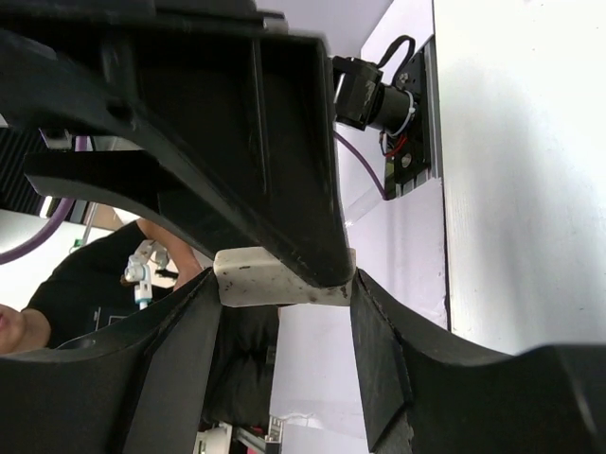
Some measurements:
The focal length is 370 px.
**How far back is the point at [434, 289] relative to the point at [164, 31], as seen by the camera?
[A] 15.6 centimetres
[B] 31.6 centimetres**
B

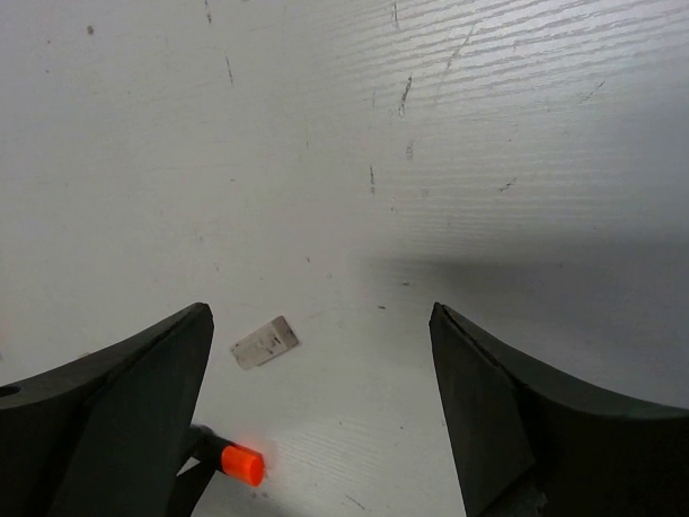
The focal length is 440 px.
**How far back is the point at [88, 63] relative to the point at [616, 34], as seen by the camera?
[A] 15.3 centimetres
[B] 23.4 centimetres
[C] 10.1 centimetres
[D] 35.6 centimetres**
A

